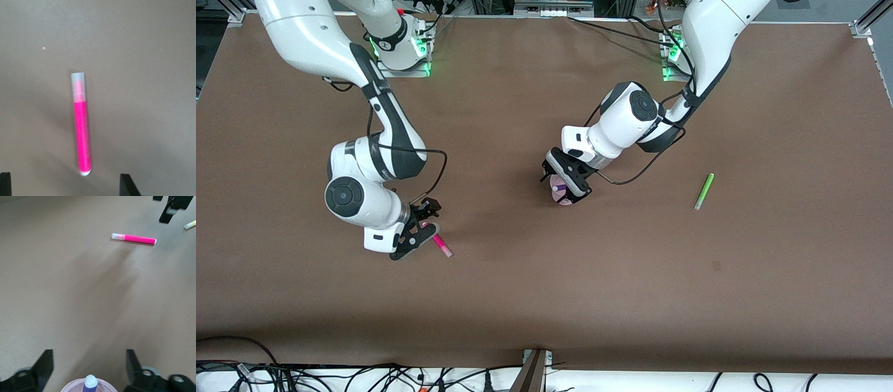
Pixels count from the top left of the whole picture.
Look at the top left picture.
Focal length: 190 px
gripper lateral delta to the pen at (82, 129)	0.015 m to the right
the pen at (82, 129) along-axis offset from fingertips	0.072 m
